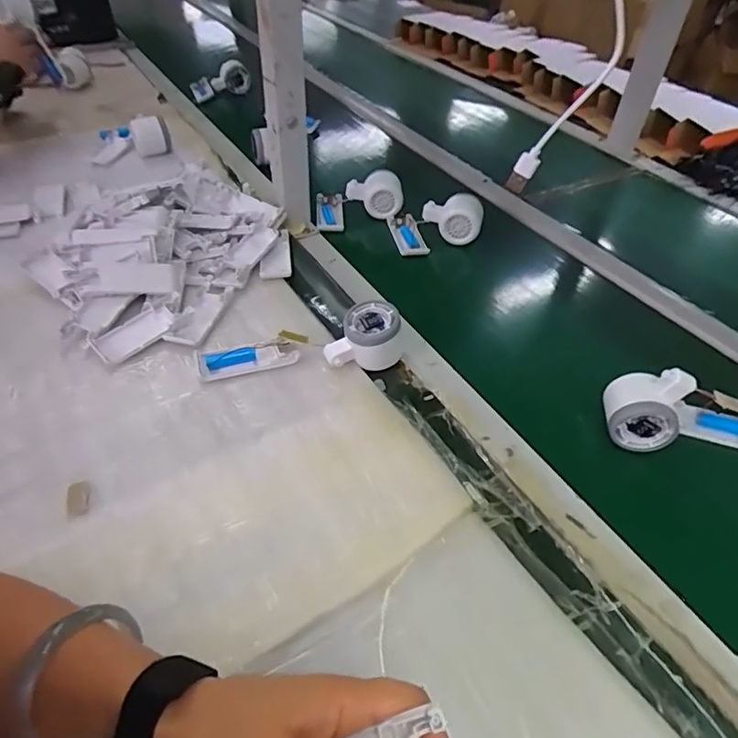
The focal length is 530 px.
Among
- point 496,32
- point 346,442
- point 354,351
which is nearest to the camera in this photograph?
point 346,442

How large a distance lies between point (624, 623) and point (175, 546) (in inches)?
13.32

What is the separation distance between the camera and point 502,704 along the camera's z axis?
34.0 centimetres

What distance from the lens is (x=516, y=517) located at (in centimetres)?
43.7

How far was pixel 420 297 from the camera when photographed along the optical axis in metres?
0.823

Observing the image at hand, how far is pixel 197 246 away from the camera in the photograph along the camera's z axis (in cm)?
66.2

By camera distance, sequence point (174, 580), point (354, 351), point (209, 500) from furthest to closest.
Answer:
1. point (354, 351)
2. point (209, 500)
3. point (174, 580)

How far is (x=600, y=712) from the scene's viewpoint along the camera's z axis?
13.23 inches

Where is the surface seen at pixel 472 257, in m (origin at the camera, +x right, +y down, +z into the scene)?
(0.152, -0.165, 0.782)

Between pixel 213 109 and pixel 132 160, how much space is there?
0.386m

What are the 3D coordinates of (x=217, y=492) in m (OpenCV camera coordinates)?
(-0.127, 0.103, 0.444)

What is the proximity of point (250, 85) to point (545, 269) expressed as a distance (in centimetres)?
79.8

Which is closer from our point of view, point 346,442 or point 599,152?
point 346,442

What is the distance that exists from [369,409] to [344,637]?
0.679 feet

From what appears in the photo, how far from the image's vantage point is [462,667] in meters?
0.355

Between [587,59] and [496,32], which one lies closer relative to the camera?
[587,59]

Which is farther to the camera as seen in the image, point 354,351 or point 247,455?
point 354,351

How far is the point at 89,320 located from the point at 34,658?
377 mm

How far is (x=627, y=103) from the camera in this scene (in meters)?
0.967

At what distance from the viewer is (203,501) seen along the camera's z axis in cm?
43.6

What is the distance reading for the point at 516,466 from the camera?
1.569ft

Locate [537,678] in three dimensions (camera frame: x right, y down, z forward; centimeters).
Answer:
(11.2, 20.5, 34.9)

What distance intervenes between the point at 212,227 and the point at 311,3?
1.478m
